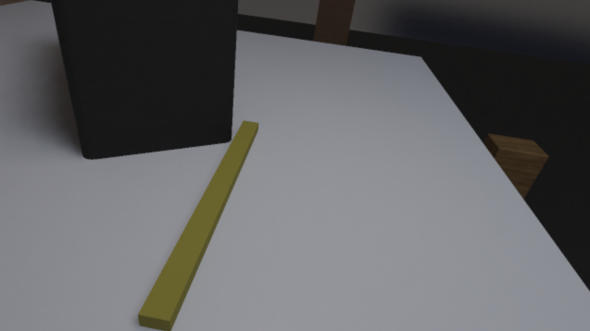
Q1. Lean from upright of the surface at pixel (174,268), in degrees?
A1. 90

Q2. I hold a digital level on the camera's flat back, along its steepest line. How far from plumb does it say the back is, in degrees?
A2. 31

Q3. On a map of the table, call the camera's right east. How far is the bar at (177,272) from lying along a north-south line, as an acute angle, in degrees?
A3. 1

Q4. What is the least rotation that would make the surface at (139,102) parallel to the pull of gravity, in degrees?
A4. 0

